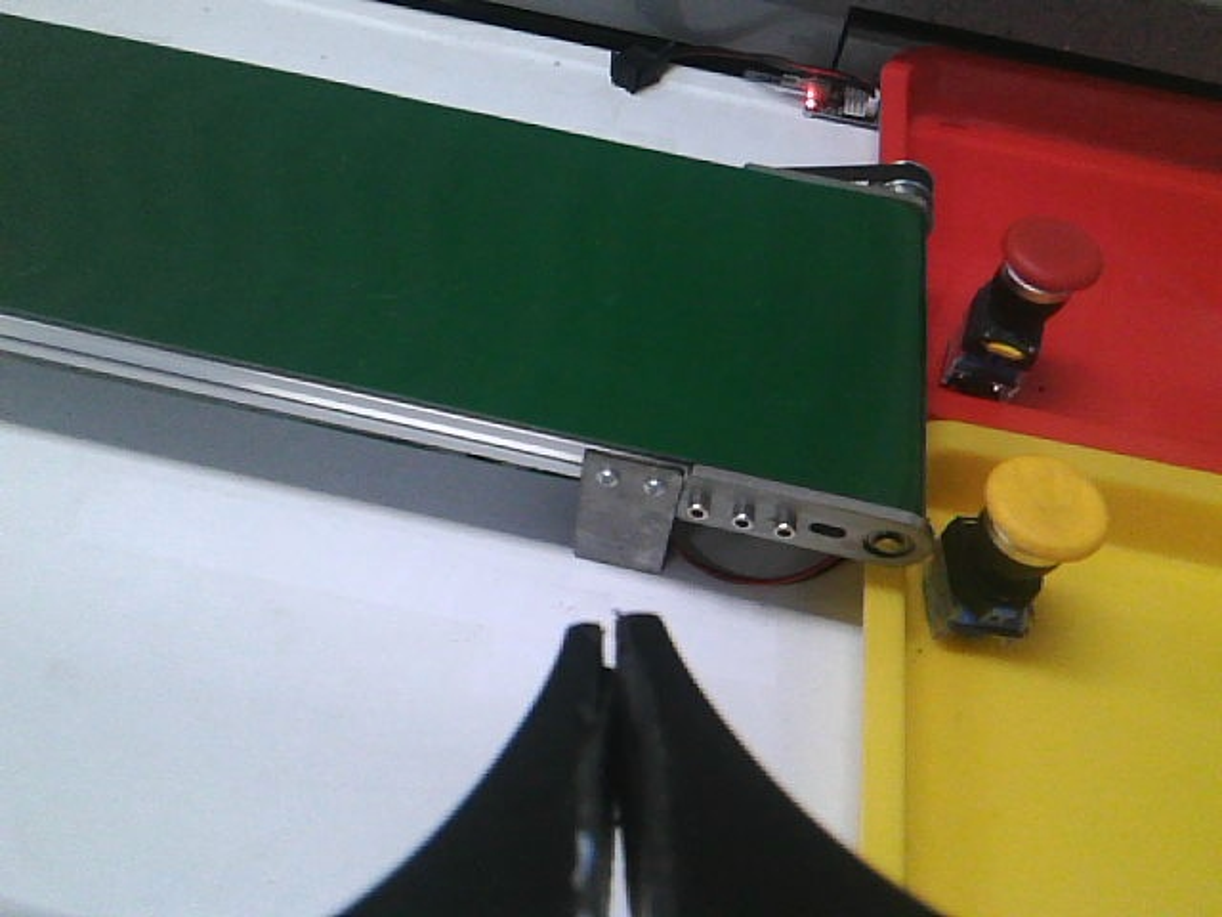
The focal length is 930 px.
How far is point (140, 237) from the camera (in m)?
0.338
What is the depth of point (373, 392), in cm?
31.0
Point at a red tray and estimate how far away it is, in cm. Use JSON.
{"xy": [1016, 142], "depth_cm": 52.5}
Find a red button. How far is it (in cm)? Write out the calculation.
Position in the image: (1051, 253)
Opposite edges: (1005, 254), (1100, 254)
Size in pixels = 1100 - 1005 = 95 px
Actual size ~ 3.6 cm
Depth = focal length * actual size / size in pixels = 930 * 3.6 / 95 = 35.2 cm
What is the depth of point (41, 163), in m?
0.352
